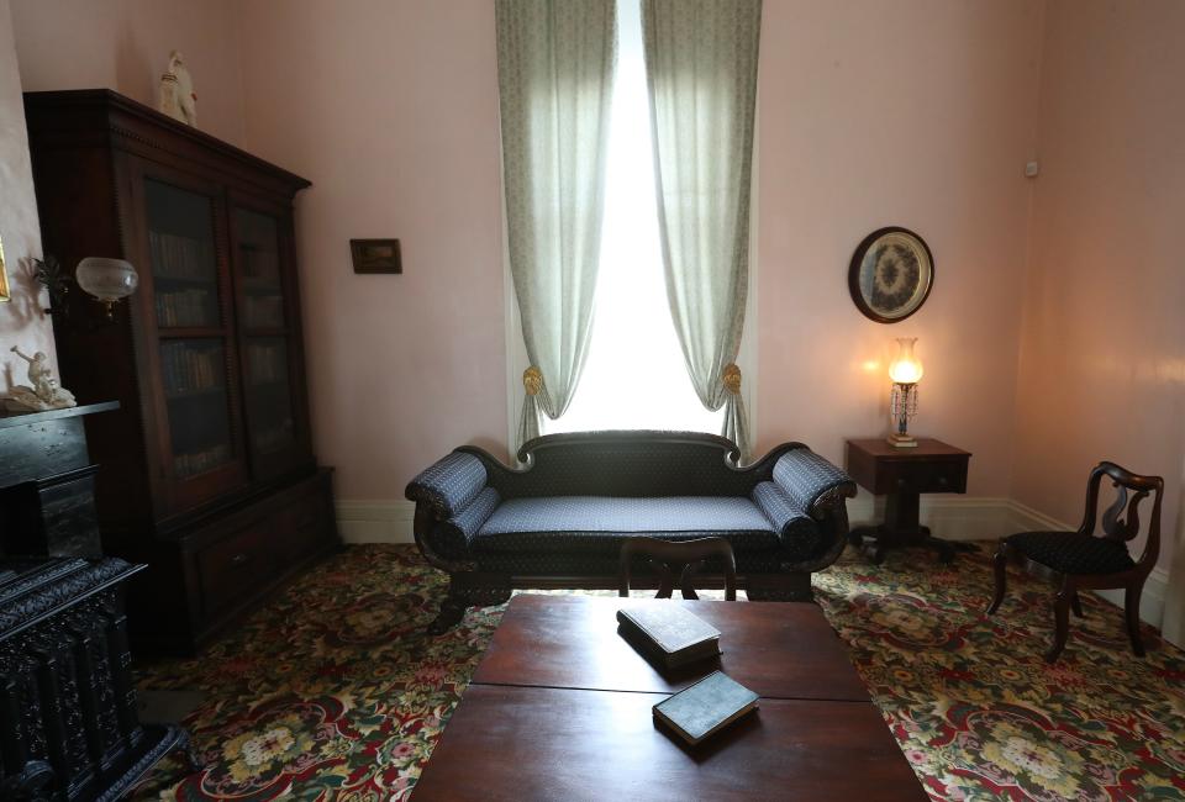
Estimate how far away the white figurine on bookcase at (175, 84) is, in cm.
270.3
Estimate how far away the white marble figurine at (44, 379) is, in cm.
181.1
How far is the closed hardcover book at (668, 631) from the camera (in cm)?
147.9
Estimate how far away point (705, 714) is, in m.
1.225
